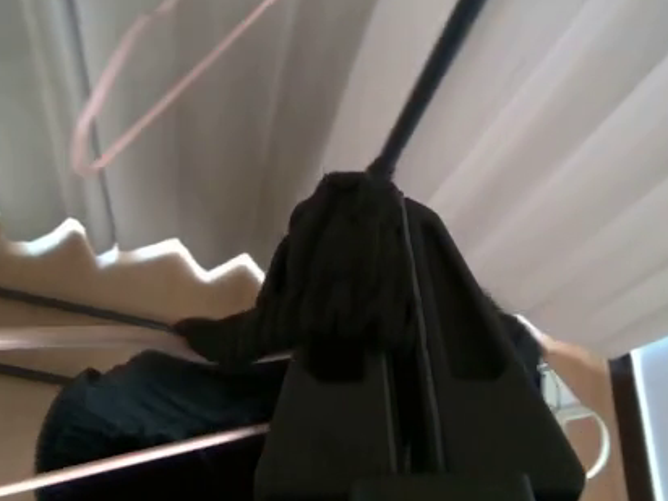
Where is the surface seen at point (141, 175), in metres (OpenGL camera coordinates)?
(-0.385, 0.150, -1.071)

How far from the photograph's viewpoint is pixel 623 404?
1.48 meters

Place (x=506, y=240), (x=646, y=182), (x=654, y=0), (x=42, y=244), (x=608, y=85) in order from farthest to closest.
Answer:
(x=42, y=244), (x=506, y=240), (x=646, y=182), (x=608, y=85), (x=654, y=0)

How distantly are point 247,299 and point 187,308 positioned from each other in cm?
15.0

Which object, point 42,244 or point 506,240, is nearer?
point 506,240

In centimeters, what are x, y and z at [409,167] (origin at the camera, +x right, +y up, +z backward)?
(14.2, 15.5, -98.8)

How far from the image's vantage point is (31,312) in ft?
4.02

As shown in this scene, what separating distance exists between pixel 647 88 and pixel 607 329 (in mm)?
860

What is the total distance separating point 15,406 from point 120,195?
1.632ft

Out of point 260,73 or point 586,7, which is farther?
point 260,73

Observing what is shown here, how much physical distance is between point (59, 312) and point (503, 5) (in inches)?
44.30

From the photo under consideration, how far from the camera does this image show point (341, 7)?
2.325ft

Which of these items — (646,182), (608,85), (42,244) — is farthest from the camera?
(42,244)

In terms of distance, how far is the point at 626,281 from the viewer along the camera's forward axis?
1197 millimetres

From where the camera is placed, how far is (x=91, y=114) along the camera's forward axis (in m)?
0.87

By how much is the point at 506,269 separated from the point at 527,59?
616 mm

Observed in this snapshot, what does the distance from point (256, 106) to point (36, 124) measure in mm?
436

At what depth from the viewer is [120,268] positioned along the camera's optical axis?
133.5cm

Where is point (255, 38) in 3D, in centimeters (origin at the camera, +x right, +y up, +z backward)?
(-11.6, 31.5, -78.1)

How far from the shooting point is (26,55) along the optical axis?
858 mm

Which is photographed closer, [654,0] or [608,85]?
[654,0]

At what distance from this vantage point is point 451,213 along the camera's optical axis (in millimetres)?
1066

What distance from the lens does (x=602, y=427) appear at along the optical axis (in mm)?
1010
